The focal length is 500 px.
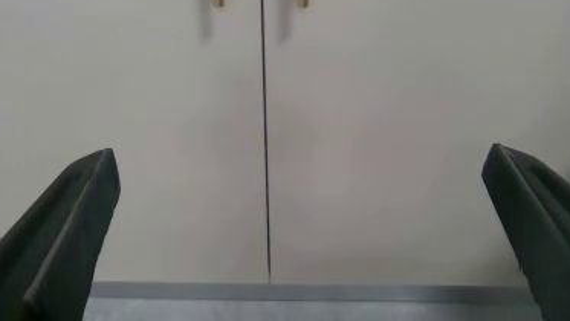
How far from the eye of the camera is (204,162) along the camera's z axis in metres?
0.627

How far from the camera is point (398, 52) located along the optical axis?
53.9 cm

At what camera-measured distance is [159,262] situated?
2.414 ft

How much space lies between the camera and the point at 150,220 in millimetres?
687

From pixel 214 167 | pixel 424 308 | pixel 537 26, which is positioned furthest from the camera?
pixel 424 308

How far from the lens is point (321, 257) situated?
28.88 inches

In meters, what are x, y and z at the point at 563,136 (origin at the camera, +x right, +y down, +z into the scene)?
(0.329, -0.027, 0.605)

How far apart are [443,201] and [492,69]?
19.2 centimetres

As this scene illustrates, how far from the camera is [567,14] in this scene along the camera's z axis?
51.5 centimetres

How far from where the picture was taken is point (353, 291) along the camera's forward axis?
856 mm

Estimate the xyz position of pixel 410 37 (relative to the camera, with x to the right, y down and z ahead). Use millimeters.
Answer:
(129, -126, 529)

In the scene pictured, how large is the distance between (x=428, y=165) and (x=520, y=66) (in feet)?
0.506

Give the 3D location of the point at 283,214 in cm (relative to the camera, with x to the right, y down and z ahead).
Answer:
(-0.3, 7.5, 68.1)

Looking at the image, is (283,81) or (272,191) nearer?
(283,81)

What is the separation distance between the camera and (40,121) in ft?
1.931

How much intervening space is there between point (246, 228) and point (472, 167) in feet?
1.009

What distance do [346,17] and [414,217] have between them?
11.94 inches

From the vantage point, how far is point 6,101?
1.874ft

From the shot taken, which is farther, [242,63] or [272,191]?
[272,191]

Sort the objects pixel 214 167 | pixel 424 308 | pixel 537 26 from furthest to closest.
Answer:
pixel 424 308, pixel 214 167, pixel 537 26

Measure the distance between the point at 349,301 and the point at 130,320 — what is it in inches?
14.86

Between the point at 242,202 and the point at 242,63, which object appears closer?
the point at 242,63

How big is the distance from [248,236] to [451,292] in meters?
0.394
